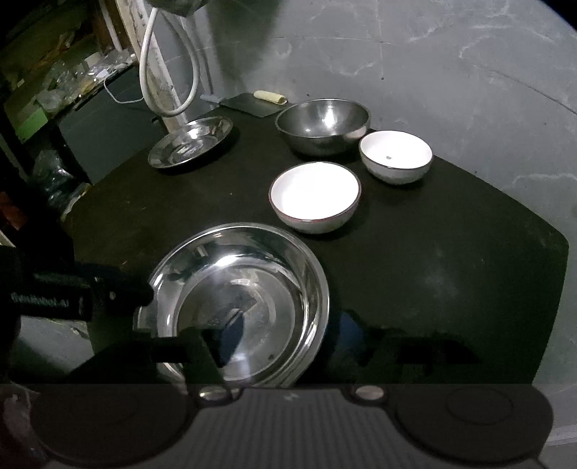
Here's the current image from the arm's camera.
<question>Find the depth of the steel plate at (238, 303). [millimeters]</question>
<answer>213</answer>
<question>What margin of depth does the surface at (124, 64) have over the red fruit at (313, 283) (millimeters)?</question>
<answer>no red fruit in view</answer>
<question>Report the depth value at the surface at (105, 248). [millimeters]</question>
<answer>318</answer>
